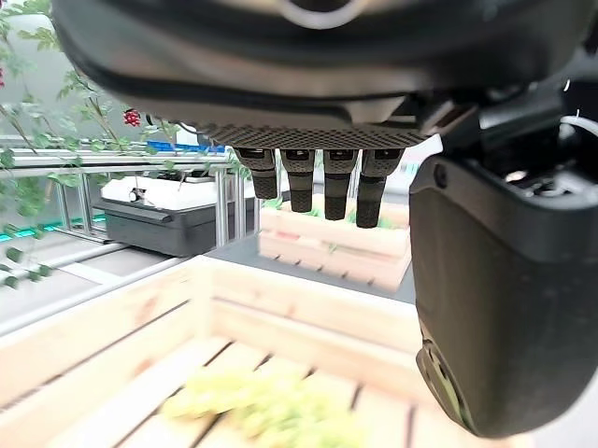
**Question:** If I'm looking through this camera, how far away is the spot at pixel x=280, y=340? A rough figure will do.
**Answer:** 42 cm

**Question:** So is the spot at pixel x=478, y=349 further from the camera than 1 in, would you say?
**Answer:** Yep

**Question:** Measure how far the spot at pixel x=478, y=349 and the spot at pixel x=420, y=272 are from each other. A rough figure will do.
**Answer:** 3 cm

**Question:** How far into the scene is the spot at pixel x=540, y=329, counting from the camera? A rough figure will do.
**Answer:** 5 cm

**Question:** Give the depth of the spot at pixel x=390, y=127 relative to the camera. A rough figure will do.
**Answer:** 6 cm

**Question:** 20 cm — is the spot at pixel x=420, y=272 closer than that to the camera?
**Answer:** Yep

